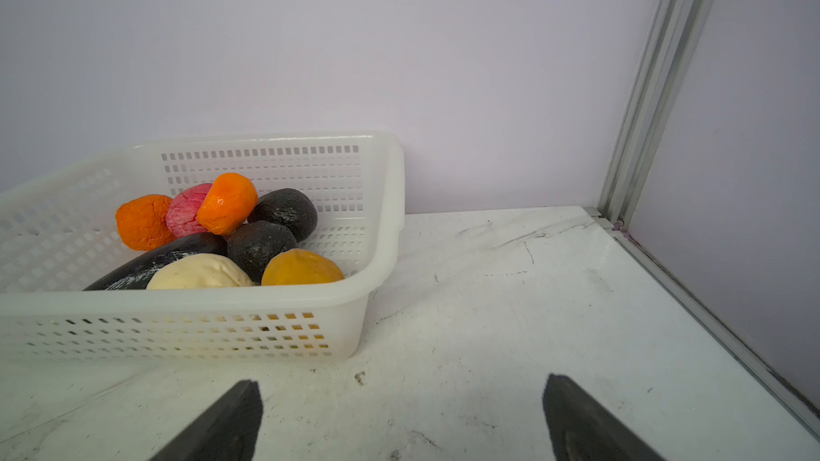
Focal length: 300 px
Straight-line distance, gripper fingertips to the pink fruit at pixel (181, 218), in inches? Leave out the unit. 12.9
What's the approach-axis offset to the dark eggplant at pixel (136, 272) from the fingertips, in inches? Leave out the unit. 6.5
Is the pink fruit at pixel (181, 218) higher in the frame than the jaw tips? yes
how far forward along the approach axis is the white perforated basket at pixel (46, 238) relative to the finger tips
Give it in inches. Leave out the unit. 7.2
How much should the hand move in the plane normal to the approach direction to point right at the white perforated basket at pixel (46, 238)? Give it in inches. left 12.7 and down 2.1
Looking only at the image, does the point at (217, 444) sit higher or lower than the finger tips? lower
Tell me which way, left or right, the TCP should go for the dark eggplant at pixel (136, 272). left
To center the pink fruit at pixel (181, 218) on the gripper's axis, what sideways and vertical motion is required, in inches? left 9.0 and down 2.2
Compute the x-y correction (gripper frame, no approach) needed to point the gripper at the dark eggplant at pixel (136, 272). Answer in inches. left 9.3 and down 2.9
